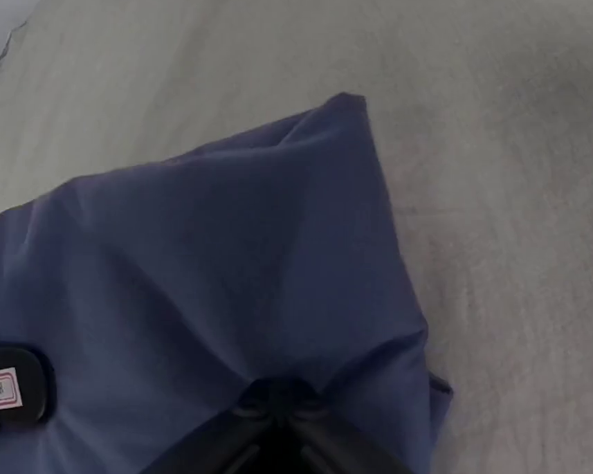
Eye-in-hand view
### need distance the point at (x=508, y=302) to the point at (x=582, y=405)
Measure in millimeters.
~35 millimeters

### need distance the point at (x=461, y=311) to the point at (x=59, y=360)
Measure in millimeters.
~155 millimeters

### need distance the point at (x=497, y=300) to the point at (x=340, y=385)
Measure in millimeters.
~48 millimeters

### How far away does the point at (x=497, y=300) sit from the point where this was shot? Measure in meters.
Its depth is about 0.095 meters.

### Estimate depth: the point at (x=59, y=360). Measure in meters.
0.143 meters.

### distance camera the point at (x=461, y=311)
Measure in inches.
About 4.0 inches from the camera.

